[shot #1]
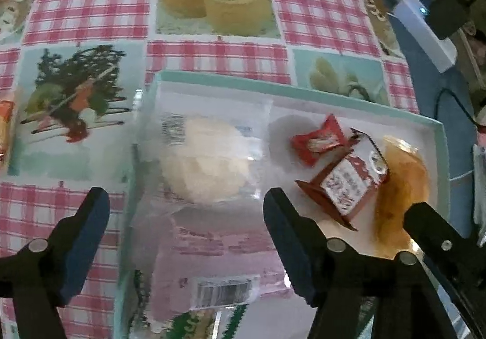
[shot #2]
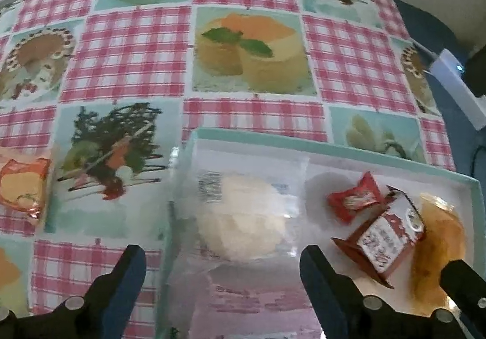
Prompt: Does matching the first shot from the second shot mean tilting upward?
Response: no

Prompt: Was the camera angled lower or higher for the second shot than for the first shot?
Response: higher

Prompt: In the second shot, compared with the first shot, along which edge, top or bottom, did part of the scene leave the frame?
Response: bottom

